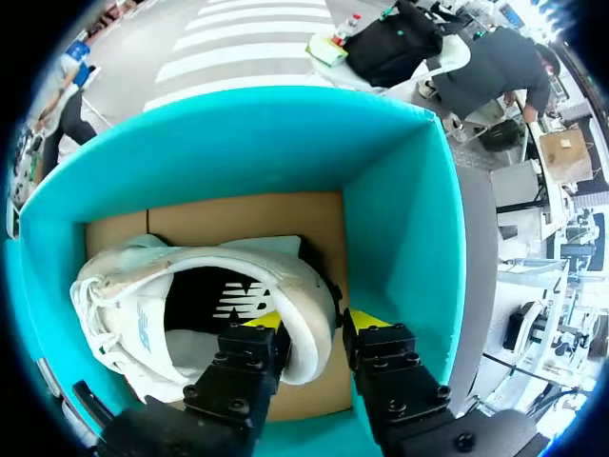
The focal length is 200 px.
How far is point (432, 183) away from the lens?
7.7cm

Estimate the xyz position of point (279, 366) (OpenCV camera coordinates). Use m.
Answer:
(-0.018, 0.063, 0.079)

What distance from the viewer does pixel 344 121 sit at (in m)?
0.074

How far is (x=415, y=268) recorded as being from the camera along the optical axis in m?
0.095

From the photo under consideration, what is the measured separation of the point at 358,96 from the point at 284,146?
1.76 inches

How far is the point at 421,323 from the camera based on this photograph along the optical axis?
89 mm

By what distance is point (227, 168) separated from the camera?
0.107 metres

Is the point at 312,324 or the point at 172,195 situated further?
the point at 172,195

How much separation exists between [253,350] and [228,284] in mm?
73

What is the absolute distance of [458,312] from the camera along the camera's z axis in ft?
0.219

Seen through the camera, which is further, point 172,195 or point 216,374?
point 172,195

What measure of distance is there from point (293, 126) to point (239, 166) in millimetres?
50

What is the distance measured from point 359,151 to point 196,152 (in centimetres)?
8.7

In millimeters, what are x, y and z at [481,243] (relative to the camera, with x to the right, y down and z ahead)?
(276, 15, 254)

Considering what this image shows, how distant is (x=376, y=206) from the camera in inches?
5.14

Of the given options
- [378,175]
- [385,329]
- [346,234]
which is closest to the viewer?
[385,329]

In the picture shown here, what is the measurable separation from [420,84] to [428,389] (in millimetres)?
1900

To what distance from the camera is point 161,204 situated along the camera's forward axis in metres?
0.150

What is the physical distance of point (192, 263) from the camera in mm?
87

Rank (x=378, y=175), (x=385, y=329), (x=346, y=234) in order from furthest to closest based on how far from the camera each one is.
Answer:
(x=346, y=234)
(x=378, y=175)
(x=385, y=329)

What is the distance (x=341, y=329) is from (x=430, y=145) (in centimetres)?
18.7

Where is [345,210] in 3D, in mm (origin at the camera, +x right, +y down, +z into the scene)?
(27, -22, 188)
